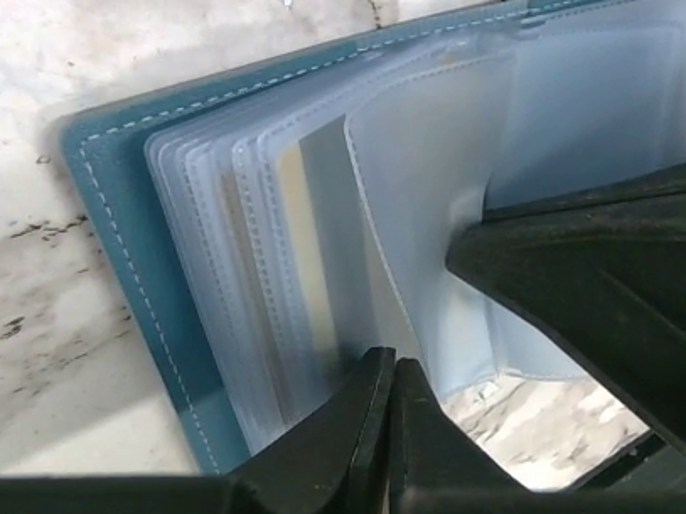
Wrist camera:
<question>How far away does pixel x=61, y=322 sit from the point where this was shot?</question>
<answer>0.134 m</answer>
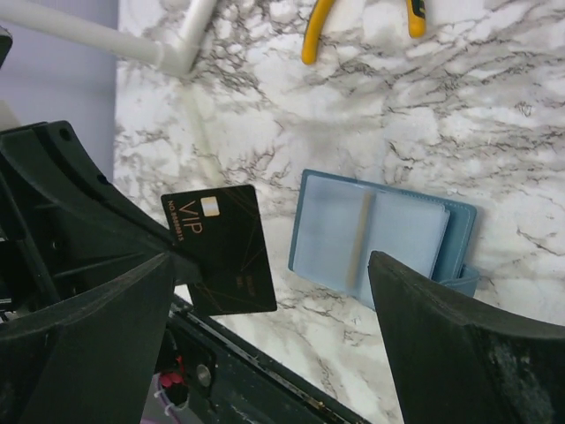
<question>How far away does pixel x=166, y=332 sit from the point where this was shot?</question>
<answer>0.505 m</answer>
